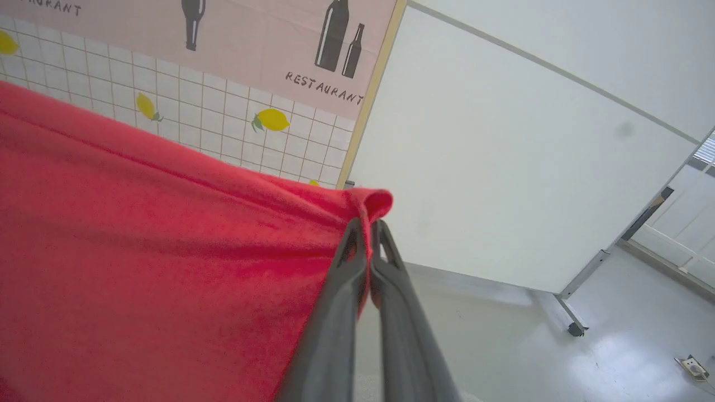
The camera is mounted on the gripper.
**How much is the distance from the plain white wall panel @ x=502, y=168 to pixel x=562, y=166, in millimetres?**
Looks like 209mm.

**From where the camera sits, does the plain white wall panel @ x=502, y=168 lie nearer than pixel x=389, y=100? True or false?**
False

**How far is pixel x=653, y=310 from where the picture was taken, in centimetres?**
It's about 150.5cm away.

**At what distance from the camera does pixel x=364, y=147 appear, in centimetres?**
Depth: 85.4cm.

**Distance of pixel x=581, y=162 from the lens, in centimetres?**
91.3cm, roughly.

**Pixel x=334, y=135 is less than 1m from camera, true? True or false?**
True

